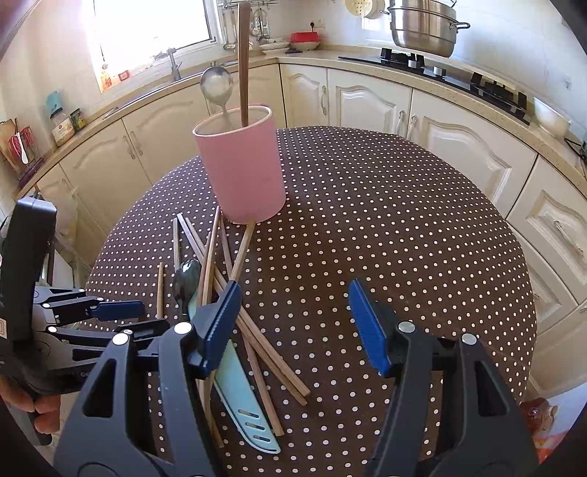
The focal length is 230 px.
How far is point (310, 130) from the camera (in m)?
0.403
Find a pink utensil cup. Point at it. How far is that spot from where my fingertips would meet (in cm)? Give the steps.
Where the fingertips would meet: at (297, 288), depth ≈ 12.9 cm
Pink utensil cup: at (241, 169), depth ≈ 20.0 cm
Ahead = object depth - fingertip depth = 20.0 - 12.9 = 7.1 cm
Right of the fingertips ≈ -5.0 cm
Down from the fingertips ≈ -8.9 cm
Total distance = √(ahead² + right² + down²) = √(7.1² + (-5.0)² + (-8.9)²) = 12.4 cm
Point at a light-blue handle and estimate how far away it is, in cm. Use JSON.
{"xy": [239, 396], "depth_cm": 12.4}
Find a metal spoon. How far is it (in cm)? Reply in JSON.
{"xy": [217, 86], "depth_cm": 20.1}
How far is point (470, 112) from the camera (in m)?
0.390
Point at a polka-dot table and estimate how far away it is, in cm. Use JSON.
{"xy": [385, 219], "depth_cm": 23.3}
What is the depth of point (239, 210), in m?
0.235
